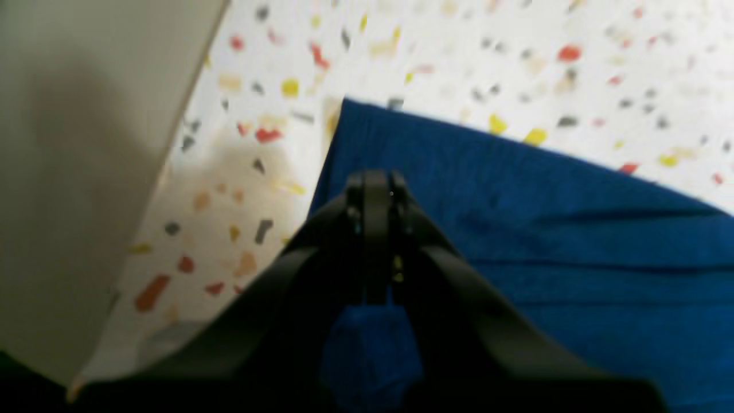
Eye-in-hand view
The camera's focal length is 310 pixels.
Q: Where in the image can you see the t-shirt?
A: (545, 240)
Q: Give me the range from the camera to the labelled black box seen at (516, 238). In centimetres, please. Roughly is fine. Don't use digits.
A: not in the image
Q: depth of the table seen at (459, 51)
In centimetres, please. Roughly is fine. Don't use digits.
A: twenty centimetres
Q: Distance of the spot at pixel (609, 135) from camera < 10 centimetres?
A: no
